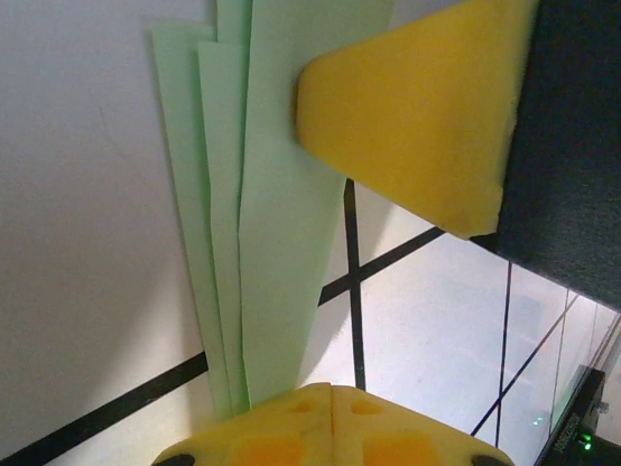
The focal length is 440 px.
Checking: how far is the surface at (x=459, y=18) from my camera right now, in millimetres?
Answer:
58 mm
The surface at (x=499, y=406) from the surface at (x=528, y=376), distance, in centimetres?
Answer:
4.0 cm
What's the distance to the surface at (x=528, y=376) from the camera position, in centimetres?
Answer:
23.2 cm
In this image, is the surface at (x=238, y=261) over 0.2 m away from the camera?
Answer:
No
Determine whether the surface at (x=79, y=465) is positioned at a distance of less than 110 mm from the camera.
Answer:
Yes
